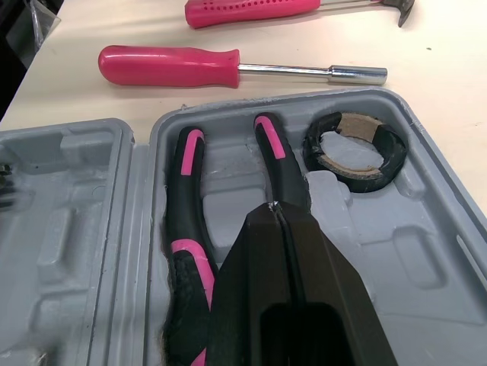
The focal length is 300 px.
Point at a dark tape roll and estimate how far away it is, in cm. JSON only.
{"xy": [364, 127], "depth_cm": 14.6}
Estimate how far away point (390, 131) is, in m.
0.138
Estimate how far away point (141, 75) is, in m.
0.191
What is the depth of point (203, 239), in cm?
11.4
